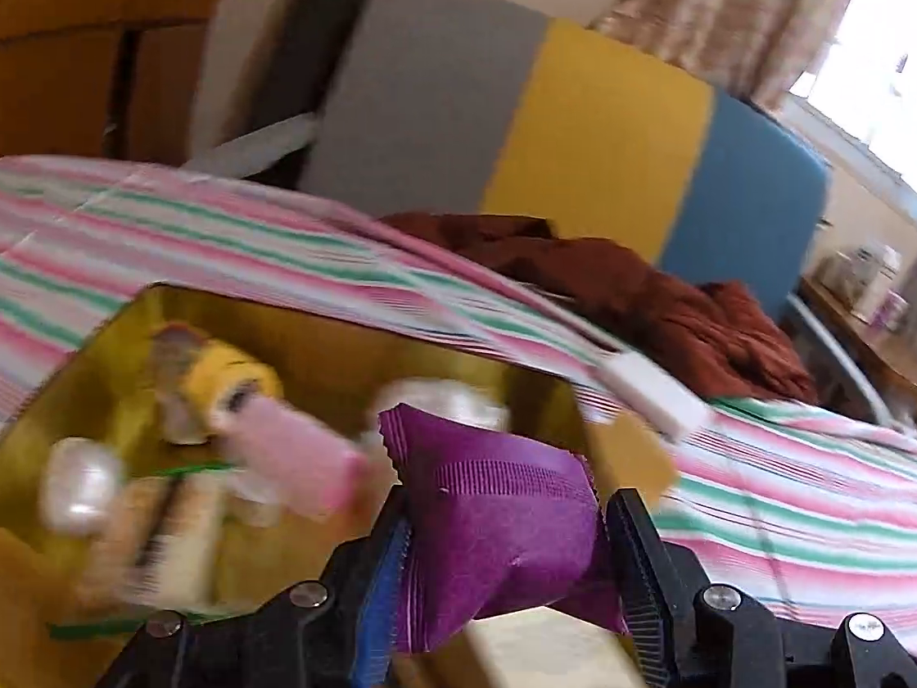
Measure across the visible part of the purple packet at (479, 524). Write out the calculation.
Actual size: about 4.1 cm
Endpoints: (410, 530), (600, 515)
Apparent size = sqrt((600 - 410)^2 + (530 - 515)^2) = 191 px
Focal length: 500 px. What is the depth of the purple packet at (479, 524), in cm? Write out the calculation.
Depth = focal length * actual size / apparent size = 500 * 4.1 / 191 = 10.7 cm
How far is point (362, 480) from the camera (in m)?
0.234
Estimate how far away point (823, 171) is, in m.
0.996
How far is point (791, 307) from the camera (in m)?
1.081
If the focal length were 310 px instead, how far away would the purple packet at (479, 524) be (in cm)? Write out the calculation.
Depth = focal length * actual size / apparent size = 310 * 4.1 / 191 = 6.7 cm
